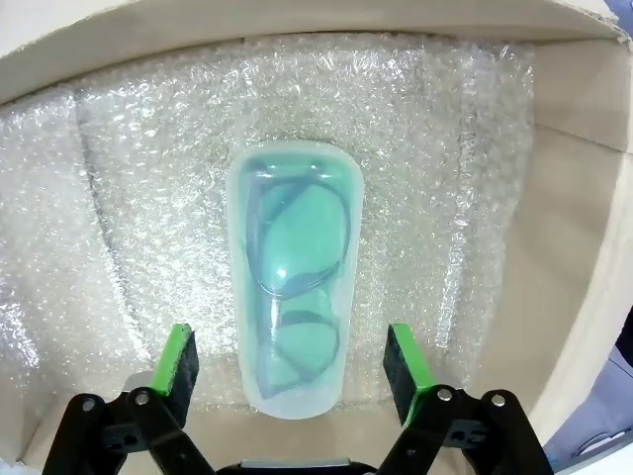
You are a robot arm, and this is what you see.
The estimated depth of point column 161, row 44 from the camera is 4.7 inches.
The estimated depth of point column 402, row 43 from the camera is 5.8 inches.
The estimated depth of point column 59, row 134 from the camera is 6.2 inches.
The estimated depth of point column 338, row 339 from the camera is 7.7 inches.
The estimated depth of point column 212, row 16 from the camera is 3.7 inches.
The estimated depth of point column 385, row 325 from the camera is 8.5 inches.
